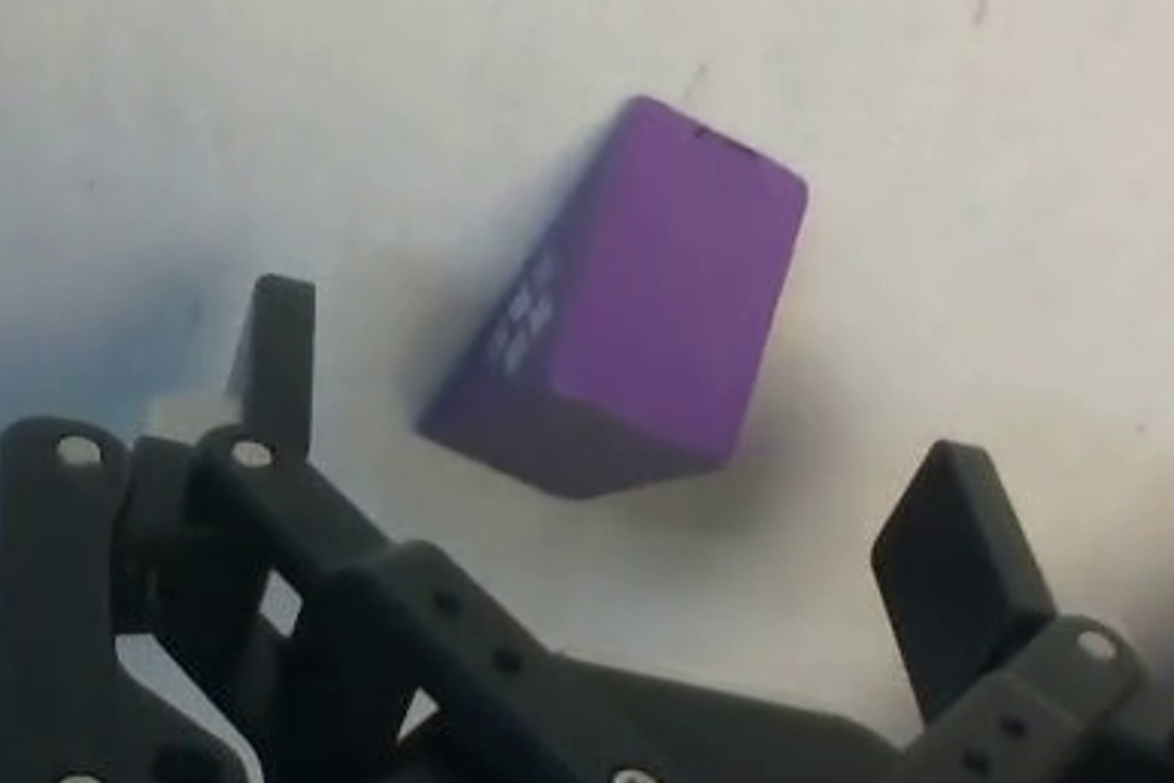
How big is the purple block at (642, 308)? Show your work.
Actual size ≈ 5.6 cm
Edges: (549, 489), (730, 142)
Apparent size = sqrt((730 - 549)^2 + (489 - 142)^2) = 391 px
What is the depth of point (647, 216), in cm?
23.8
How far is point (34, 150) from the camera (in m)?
0.244
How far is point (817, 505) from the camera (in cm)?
28.5
